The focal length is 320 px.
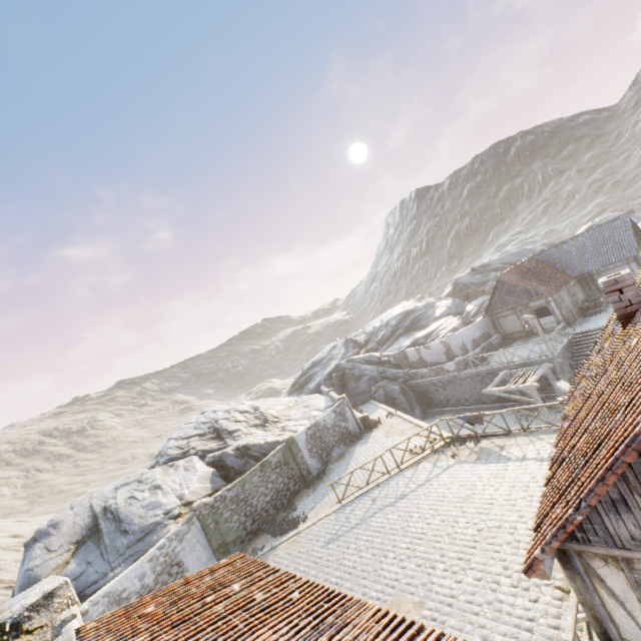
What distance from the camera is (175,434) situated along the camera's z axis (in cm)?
2866

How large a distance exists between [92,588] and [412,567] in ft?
45.0

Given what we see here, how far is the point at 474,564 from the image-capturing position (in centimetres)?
952

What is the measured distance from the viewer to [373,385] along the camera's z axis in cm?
3328

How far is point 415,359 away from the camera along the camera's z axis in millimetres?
32500

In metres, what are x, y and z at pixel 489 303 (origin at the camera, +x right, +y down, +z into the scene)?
(15.31, -1.50, 29.08)

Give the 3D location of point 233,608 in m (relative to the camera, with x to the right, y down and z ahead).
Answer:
(-1.87, 6.20, 6.90)

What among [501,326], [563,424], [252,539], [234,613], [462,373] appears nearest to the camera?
[234,613]

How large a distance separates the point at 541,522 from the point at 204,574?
8716mm

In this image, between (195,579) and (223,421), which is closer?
(195,579)

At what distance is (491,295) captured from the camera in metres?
28.5

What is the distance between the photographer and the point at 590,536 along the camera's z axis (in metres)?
5.12

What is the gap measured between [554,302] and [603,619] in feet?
82.8

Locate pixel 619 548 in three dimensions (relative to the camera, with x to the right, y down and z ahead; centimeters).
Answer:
(455, 347, 488)

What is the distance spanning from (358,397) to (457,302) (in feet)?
66.4

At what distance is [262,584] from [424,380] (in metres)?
25.8

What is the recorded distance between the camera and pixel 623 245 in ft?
83.0

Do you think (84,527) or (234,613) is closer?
(234,613)

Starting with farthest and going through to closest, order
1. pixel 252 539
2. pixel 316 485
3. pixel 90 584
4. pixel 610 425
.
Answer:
pixel 316 485
pixel 252 539
pixel 90 584
pixel 610 425

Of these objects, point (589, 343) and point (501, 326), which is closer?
point (589, 343)

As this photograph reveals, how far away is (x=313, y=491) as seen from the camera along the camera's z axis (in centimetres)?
1927

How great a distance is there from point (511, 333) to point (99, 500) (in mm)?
33569

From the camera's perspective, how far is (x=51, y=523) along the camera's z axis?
692 inches
